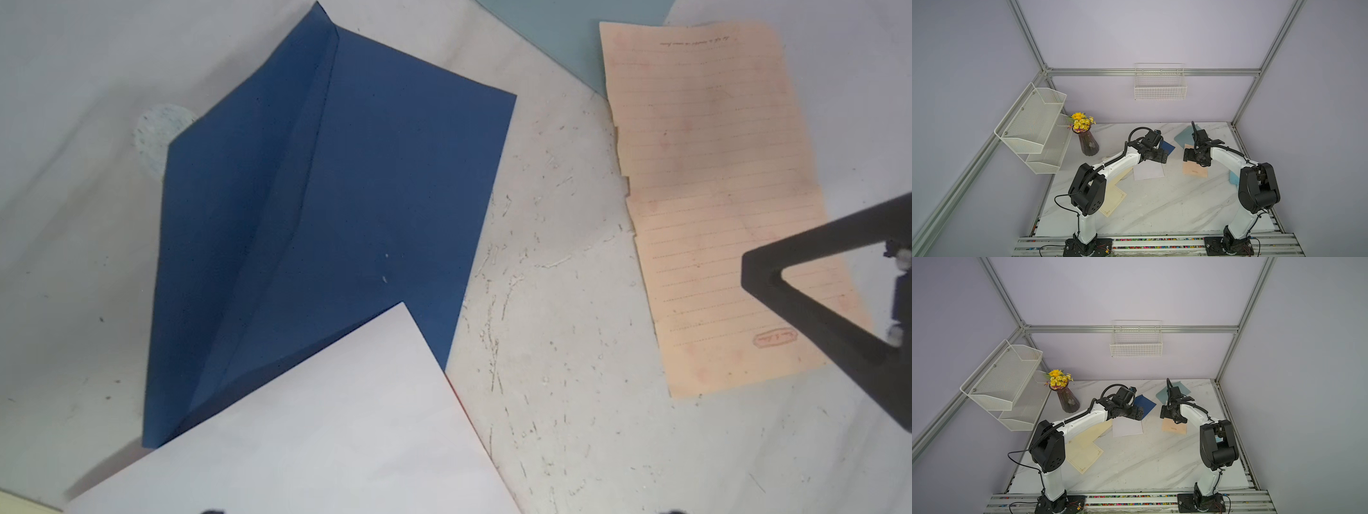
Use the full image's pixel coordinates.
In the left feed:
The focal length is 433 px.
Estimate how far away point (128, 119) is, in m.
0.218
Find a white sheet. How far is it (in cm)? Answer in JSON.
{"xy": [308, 479], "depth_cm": 20.6}
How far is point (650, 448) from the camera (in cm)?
23.8
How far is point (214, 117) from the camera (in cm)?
17.7
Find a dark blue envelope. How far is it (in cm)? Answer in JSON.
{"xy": [327, 199], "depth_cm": 22.6}
